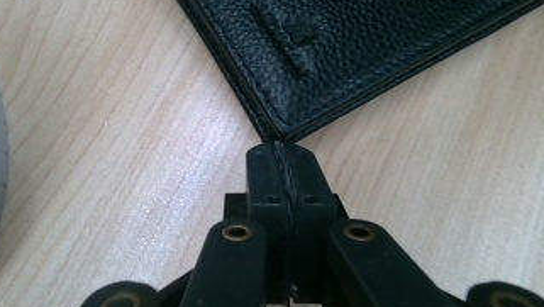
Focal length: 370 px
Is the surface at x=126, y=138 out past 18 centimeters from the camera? Nope
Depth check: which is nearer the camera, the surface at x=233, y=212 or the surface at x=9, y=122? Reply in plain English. The nearer one is the surface at x=233, y=212.
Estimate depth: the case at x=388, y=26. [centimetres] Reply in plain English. The case at x=388, y=26 sits about 12.2 centimeters away.
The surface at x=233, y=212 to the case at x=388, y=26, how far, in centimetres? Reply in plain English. It's about 8.1 centimeters.
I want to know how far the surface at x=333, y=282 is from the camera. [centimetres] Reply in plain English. About 7.5 centimeters from the camera.
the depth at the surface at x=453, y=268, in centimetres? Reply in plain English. It's about 11.3 centimeters away.
